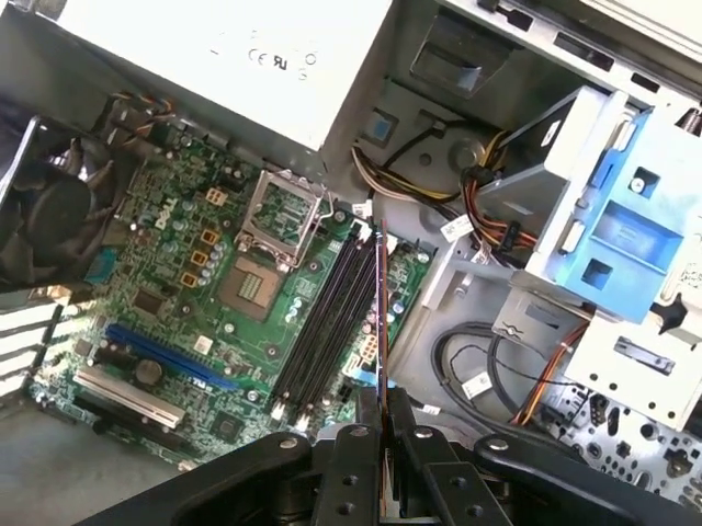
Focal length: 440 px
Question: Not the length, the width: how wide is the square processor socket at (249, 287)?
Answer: About 41 mm

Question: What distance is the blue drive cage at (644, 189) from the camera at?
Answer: About 187 mm

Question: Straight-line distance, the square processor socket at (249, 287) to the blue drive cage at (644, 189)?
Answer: About 261 mm

